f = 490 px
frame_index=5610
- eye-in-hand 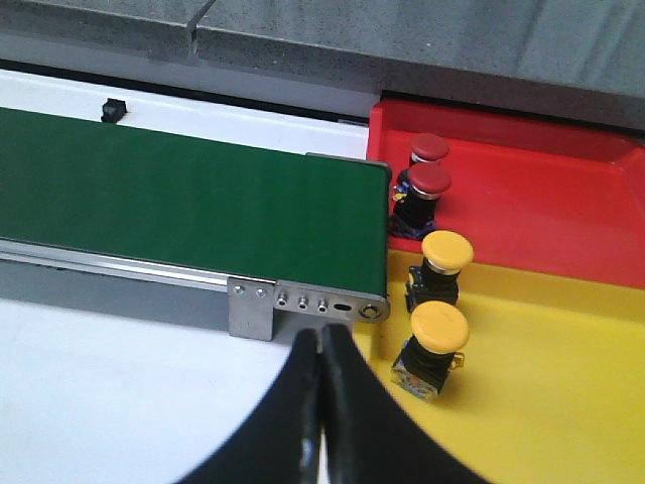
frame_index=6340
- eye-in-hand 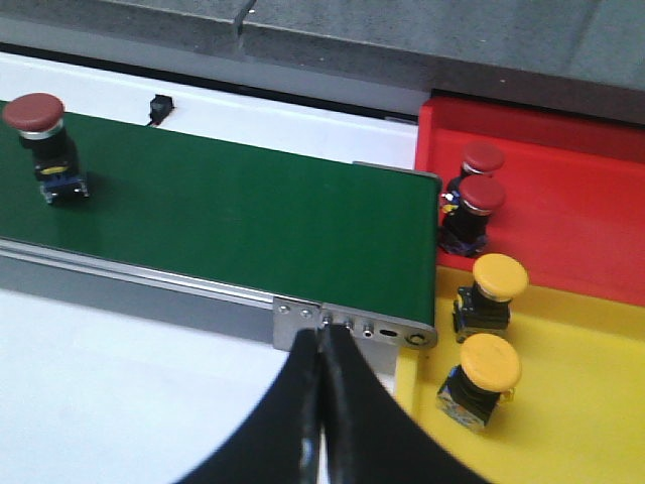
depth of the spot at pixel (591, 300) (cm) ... 40.1
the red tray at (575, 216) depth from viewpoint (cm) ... 50.4
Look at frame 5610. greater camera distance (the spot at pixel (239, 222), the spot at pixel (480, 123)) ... spot at pixel (480, 123)
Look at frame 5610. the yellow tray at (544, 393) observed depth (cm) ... 37.3
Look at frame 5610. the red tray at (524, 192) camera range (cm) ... 54.9
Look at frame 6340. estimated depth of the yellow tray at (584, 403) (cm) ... 37.1
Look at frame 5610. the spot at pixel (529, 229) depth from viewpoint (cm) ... 50.4
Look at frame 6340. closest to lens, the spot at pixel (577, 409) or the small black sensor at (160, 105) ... spot at pixel (577, 409)
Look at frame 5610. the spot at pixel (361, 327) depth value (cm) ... 36.8
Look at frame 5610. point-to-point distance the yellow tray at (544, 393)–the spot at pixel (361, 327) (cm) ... 14.6
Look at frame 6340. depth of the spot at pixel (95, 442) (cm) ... 33.7
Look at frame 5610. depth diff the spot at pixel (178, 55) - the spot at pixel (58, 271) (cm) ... 16.1
